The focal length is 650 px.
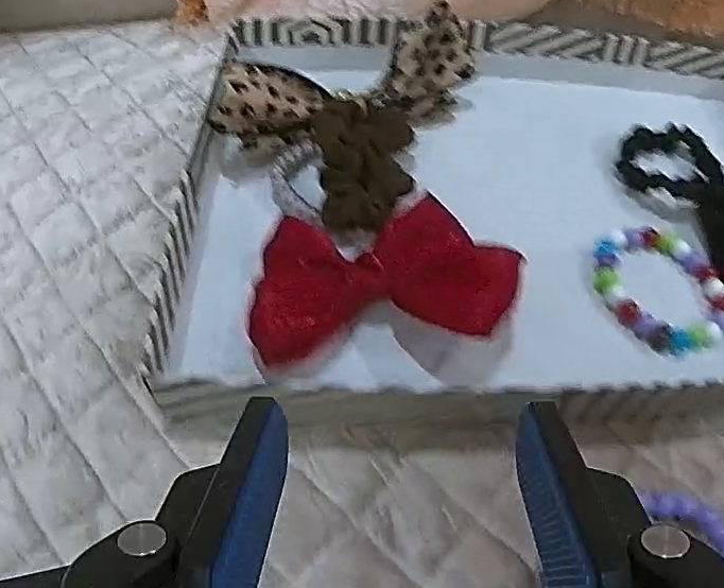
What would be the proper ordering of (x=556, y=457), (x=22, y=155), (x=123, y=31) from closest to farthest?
(x=556, y=457) < (x=22, y=155) < (x=123, y=31)

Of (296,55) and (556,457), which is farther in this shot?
(296,55)

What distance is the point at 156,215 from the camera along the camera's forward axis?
0.308m

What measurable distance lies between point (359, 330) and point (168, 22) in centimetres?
30.3

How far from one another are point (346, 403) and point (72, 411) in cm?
11.5

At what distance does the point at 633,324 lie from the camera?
0.881ft

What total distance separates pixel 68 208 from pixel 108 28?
21.4cm

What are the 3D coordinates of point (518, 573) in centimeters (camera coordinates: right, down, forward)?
(5.4, 9.9, 21.2)

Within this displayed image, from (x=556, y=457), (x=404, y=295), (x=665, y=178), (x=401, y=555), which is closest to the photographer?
(x=556, y=457)

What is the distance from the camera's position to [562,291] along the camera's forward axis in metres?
0.282

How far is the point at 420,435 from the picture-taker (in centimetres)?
24.5

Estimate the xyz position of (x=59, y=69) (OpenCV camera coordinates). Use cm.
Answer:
(-20.9, -15.1, 39.6)

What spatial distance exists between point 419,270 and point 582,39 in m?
0.197

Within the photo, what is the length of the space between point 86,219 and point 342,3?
0.701 ft

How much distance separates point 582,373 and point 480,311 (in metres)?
0.054

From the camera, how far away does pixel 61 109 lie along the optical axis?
0.364 metres

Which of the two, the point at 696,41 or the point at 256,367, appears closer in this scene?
the point at 256,367

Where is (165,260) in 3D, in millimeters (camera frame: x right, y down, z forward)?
(-76, -12, 245)

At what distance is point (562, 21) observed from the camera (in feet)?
1.330

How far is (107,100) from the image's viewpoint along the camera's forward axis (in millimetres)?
365

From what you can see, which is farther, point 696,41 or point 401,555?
point 696,41

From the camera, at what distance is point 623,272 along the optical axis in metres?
0.289

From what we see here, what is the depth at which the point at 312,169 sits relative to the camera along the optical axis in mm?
324
